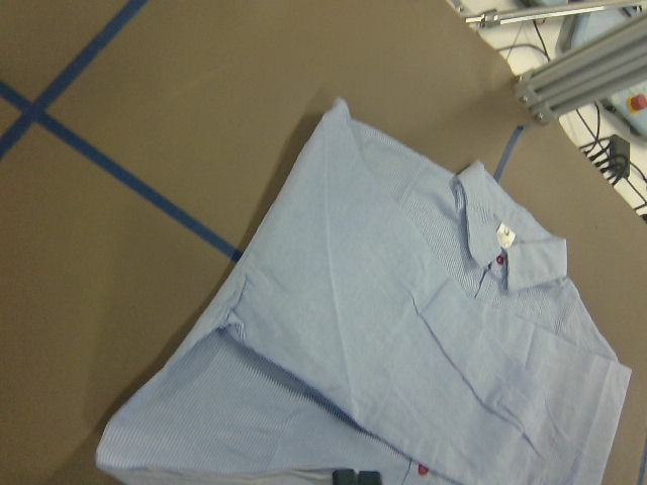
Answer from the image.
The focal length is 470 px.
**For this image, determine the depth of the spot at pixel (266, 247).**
~0.422 m

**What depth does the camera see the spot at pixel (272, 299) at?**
~0.415 m

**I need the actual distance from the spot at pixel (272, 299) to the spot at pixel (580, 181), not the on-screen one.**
~0.493 m

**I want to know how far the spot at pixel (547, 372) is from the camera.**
~0.561 m

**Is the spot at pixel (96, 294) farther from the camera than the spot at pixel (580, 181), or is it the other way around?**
The spot at pixel (580, 181)

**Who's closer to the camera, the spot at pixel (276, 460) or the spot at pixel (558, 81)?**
The spot at pixel (276, 460)

